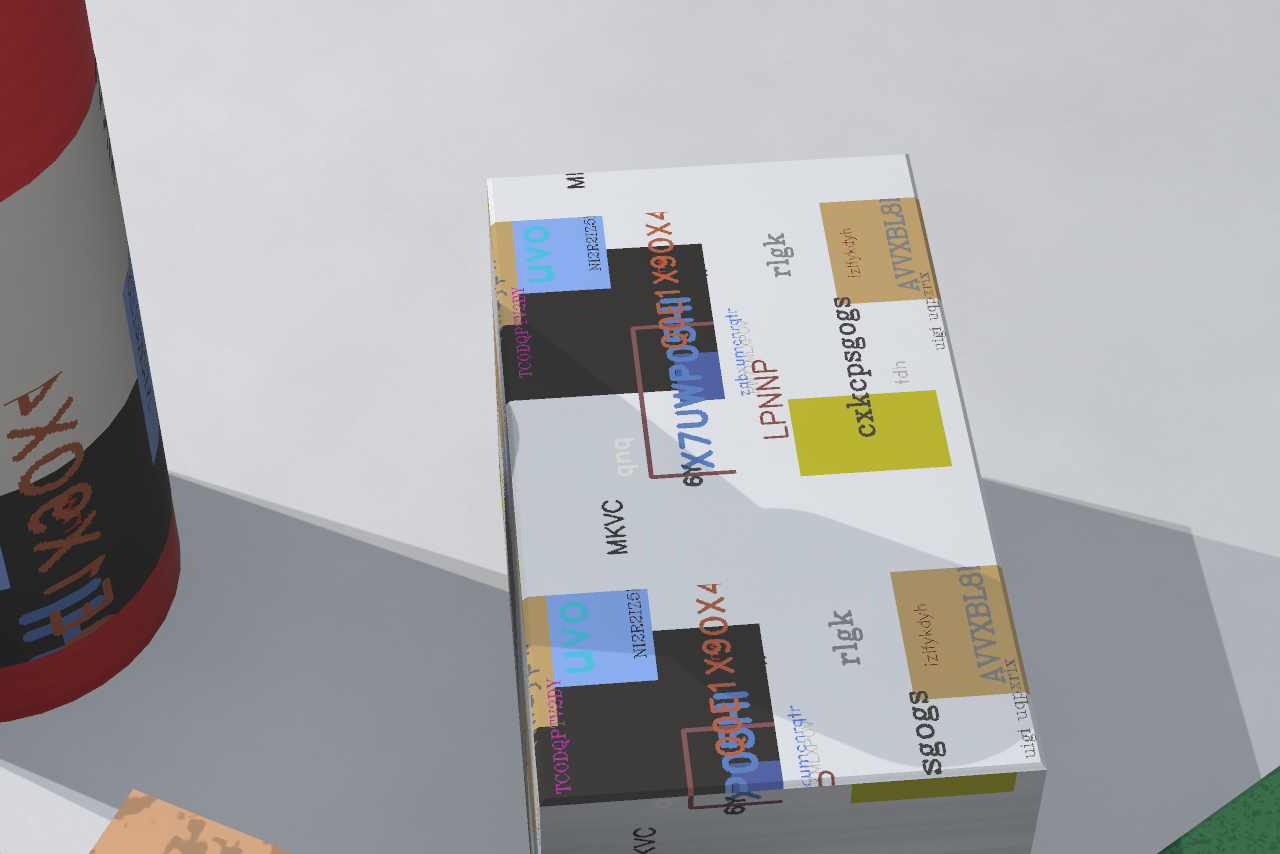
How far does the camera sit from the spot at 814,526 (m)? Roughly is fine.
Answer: approximately 0.43 metres
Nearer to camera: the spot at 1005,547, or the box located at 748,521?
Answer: the box located at 748,521
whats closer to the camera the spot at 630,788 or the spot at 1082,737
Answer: the spot at 630,788
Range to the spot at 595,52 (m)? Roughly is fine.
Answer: approximately 0.62 metres
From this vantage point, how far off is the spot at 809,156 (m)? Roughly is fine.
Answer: approximately 0.60 metres
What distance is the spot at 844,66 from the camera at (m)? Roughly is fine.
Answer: approximately 0.62 metres
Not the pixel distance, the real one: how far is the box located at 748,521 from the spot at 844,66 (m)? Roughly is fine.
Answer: approximately 0.21 metres
